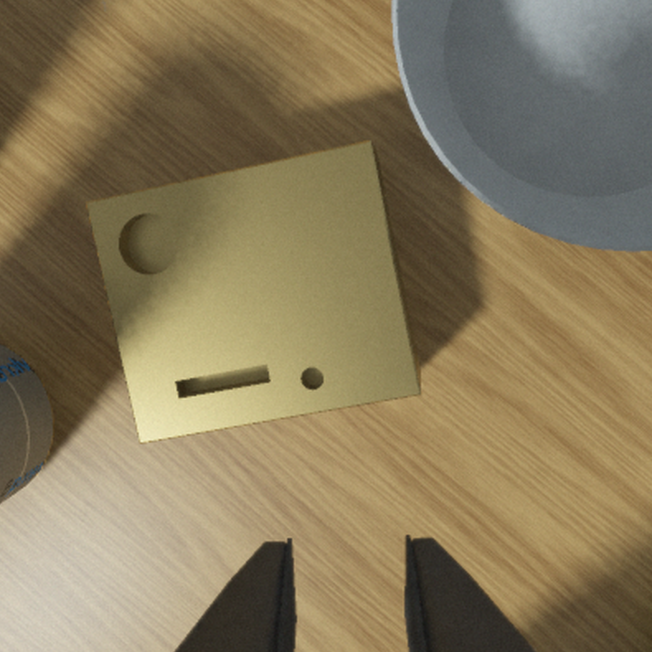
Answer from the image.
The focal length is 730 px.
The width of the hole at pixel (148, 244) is 1.6 centimetres.
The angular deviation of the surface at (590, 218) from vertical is 24°.
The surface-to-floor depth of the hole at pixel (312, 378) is 0.5 centimetres.
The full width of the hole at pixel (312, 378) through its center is 0.6 centimetres.
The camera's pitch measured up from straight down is 11°.
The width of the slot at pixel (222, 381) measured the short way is 0.5 centimetres.
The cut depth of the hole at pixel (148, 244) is 0.6 centimetres.
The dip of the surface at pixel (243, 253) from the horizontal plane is 0°.
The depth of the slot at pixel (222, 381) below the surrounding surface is 0.7 centimetres.
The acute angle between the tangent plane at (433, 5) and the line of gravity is 27°.
